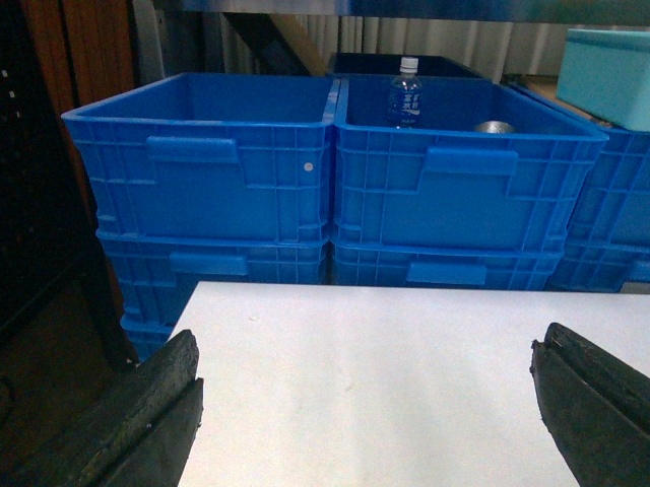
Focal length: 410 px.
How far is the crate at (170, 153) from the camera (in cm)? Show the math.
Physical size ~ 29.6 cm
Endpoints: (81, 150), (329, 161)
Apparent size = sqrt((329 - 81)**2 + (161 - 150)**2) = 248 px
Distance from the camera = focal length * physical size / apparent size = 410 * 29.6 / 248 = 48.9 cm
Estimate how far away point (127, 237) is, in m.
0.54
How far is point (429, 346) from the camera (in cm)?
46.5
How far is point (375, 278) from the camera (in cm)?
57.2
